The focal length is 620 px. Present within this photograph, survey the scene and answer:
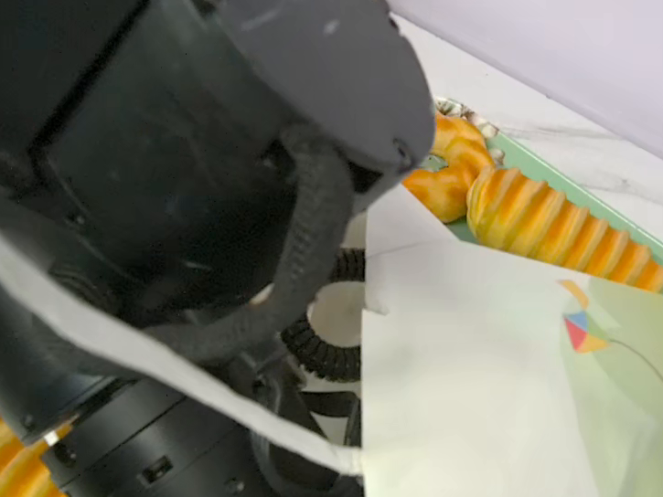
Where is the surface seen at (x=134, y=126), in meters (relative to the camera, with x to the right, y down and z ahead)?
(-0.027, -0.015, 0.094)

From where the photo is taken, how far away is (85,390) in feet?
0.430

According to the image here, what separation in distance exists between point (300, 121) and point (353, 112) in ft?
0.038

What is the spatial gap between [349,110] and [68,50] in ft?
0.125

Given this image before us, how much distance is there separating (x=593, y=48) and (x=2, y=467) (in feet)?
1.688

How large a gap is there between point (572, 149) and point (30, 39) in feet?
1.603

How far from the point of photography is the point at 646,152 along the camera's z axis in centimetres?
51.2

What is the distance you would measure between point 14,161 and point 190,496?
7.0cm

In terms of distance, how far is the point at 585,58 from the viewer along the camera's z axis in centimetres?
54.0

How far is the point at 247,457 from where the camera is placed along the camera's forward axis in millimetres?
136

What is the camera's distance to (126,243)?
0.105 meters

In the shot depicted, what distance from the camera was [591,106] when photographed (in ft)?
1.829

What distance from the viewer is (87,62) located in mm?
91

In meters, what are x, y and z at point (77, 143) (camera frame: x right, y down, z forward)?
(-0.036, -0.014, 0.098)

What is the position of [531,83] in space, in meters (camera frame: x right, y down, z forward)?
(0.196, -0.147, 0.591)

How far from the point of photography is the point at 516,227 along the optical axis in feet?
1.298

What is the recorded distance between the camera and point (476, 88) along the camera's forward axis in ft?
1.823

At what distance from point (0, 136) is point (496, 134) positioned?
1.439 ft
